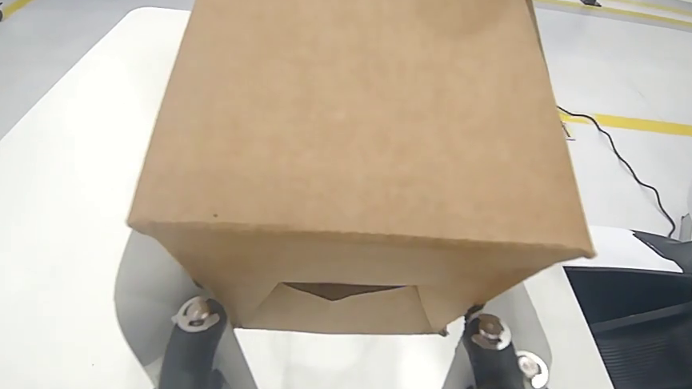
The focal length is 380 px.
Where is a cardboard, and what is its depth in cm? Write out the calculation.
Pixel: (357, 157)
Endpoints: (155, 129), (569, 159)
Apparent size = sqrt((569 - 155)^2 + (159 - 129)^2) = 415 px
Physical size: about 8.2 cm
Depth = focal length * physical size / apparent size = 380 * 8.2 / 415 = 7.5 cm
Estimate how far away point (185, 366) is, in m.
0.082
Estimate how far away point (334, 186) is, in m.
0.067
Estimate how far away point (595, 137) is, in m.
1.645
